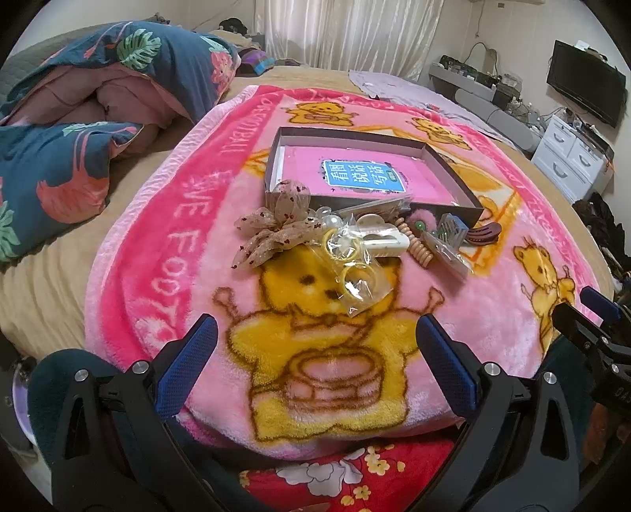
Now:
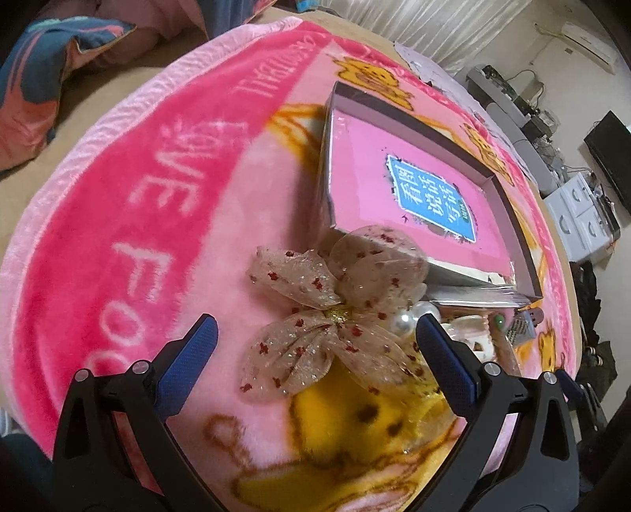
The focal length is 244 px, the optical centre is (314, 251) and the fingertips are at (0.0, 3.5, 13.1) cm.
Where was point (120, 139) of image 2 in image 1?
[160, 191]
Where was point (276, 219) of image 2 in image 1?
[251, 207]
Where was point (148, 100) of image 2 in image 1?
[169, 170]
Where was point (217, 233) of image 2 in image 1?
[220, 217]
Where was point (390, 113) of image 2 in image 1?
[325, 134]
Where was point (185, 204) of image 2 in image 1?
[204, 210]
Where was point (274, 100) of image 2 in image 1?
[246, 152]
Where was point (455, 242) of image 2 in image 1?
[380, 194]
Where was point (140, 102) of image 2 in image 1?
[165, 172]
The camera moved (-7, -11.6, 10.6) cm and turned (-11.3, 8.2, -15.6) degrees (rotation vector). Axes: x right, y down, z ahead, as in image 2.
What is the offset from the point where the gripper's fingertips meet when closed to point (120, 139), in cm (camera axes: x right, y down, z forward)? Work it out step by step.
Same point in image 1: (160, 191)
Lens distortion: significant, but it mostly cancels in the depth
Without the rotation = (160, 191) rotated by (11.3, -8.2, 15.6) degrees = (122, 72)
Shift in y = 72 - 139 = -67 px
Pixels from centre = 72 - 251 = -179 px
Depth = (focal length × move down - pixels from centre × move ahead) / shift = (244 × (-11.6) - (-179) × 10.6) / (-67) = (-2830.4 - (-1897.4)) / (-67) = -933 / (-67) = 13.9 cm
Right of the camera ≈ -16.3 cm
Down from the camera ≈ -9.4 cm
From the fingertips = (right, down, depth) - fingertips = (-16.3, -9.4, 13.9) - (0.0, 3.5, 13.1) = (-16.3, -12.9, 0.8) cm
If I closed now, would that point be between the fingertips? no
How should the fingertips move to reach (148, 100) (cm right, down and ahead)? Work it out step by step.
Same point in image 1: (169, 170)
Lens distortion: too large to triangulate
Depth by eye ≈ 16.6 cm
Right of the camera ≈ -16.8 cm
Down from the camera ≈ -15.2 cm
From the fingertips = (right, down, depth) - fingertips = (-16.8, -15.2, 16.6) - (0.0, 3.5, 13.1) = (-16.8, -18.7, 3.5) cm
If I closed now, would that point be between the fingertips? no
